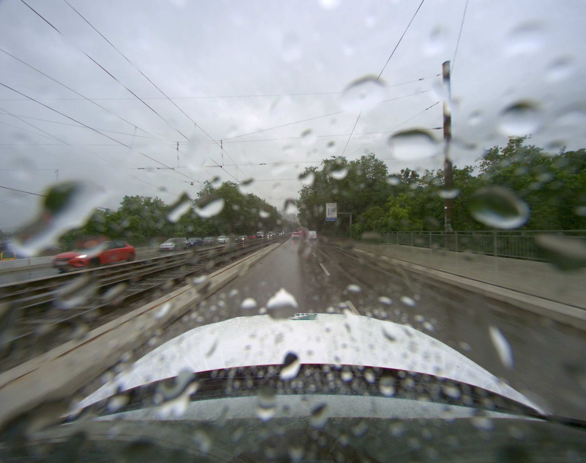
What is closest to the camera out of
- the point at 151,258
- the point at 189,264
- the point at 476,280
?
the point at 476,280

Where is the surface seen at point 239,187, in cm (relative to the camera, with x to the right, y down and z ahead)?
(-1884, -1377, 7176)

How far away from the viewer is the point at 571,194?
21364mm

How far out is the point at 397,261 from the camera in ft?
32.0

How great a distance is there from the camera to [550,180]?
19377 millimetres

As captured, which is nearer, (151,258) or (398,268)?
(398,268)

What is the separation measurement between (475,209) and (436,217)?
130 inches

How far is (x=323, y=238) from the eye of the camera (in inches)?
1531

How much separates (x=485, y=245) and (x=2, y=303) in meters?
24.8

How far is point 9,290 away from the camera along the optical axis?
6.16 m

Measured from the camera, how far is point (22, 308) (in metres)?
4.52

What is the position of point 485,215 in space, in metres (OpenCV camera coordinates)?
(16.37, -1.23, 19.04)

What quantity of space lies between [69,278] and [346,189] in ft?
121

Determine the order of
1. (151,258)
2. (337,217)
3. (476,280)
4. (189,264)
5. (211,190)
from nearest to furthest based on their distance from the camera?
(476,280) → (189,264) → (151,258) → (337,217) → (211,190)

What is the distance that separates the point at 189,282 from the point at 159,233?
258 feet

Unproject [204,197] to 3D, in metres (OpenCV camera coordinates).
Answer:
(-23.21, -8.18, 55.15)

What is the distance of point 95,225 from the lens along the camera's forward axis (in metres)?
28.2

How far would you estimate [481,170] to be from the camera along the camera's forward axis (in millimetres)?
27820

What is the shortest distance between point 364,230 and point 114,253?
25988 mm

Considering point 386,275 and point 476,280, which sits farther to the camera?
point 386,275

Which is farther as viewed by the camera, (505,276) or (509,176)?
(509,176)

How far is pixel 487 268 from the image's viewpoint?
712 cm

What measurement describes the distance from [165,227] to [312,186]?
58404mm
